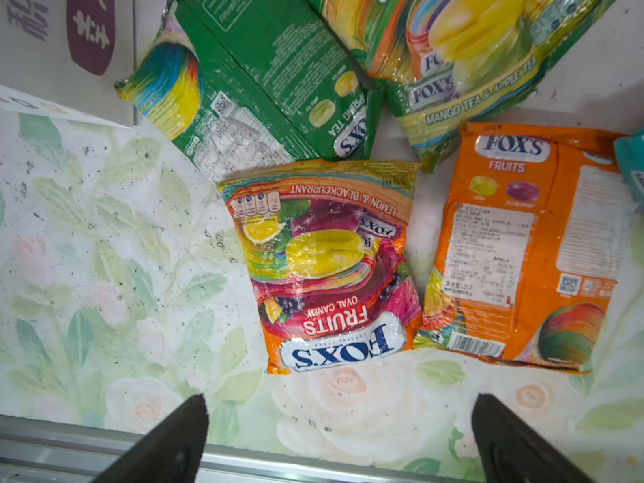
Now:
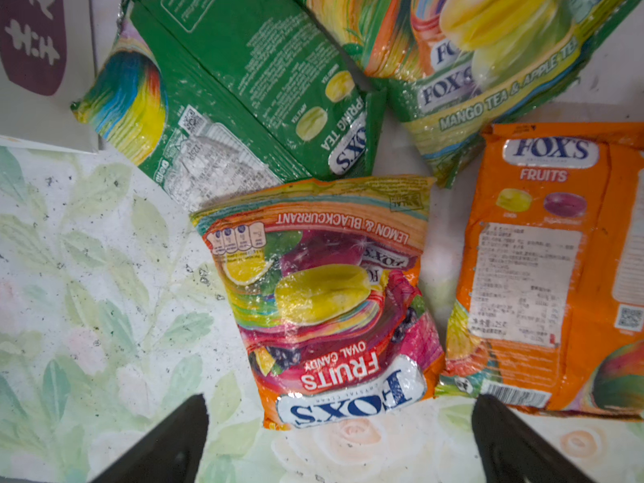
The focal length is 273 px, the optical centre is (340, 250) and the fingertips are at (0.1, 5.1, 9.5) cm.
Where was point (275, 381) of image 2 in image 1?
[280, 327]
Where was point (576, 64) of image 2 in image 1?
[536, 78]
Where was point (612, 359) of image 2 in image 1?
[554, 317]
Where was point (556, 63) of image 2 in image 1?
[519, 76]
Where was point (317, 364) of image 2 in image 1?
[317, 312]
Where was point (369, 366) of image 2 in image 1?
[359, 317]
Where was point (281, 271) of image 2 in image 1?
[292, 232]
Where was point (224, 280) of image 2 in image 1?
[242, 239]
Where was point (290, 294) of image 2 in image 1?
[298, 251]
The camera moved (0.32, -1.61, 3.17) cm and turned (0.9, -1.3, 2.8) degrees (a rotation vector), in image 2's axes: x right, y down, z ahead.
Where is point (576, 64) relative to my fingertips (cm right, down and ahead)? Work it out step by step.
Same point in image 1: (536, 78)
Lens distortion: small
Without the rotation = (536, 78) rotated by (-0.9, 1.3, -2.8) degrees = (535, 72)
Disparity in x = 535 - 576 = -41 px
Pixels from centre = 535 - 340 = 195 px
Depth = (focal length * move right - pixels from centre * move ahead) / disparity = (273 * 0.32 - 195 * 3.17) / (-41) = (87.36 - 618.15) / (-41) = -530.79 / (-41) = 12.9 cm
Right of the camera: about 11.2 cm
Down from the camera: about -8.2 cm
Offset = (right, down, depth) - fingertips = (11.2, -8.2, 12.9) - (0.1, 5.1, 9.5) = (11.1, -13.3, 3.4) cm
Between the fingers? no
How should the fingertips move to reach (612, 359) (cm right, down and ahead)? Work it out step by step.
Same point in image 1: (554, 317)
Lens distortion: small
Without the rotation = (554, 317) rotated by (-0.9, 1.3, -2.8) degrees = (568, 312)
Disparity in y = 312 - 359 = -47 px
Pixels from centre = 312 - 250 = 62 px
Depth = (focal length * move down - pixels from centre * move ahead) / disparity = (273 * (-1.61) - 62 * 3.17) / (-47) = (-439.53 - 196.54) / (-47) = -636.07 / (-47) = 13.5 cm
Right of the camera: about 13.5 cm
Down from the camera: about 5.0 cm
Offset = (right, down, depth) - fingertips = (13.5, 5.0, 13.5) - (0.1, 5.1, 9.5) = (13.4, -0.1, 4.0) cm
Between the fingers? no
